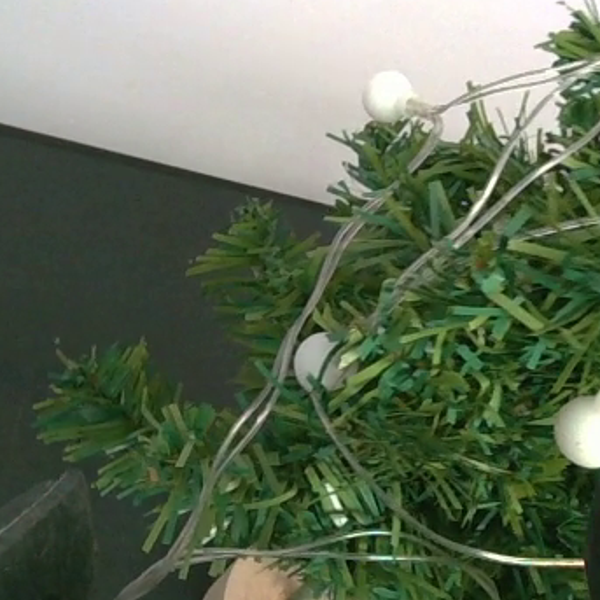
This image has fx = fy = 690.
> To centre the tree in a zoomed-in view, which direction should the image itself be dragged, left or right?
Left
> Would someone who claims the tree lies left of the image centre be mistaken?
Yes
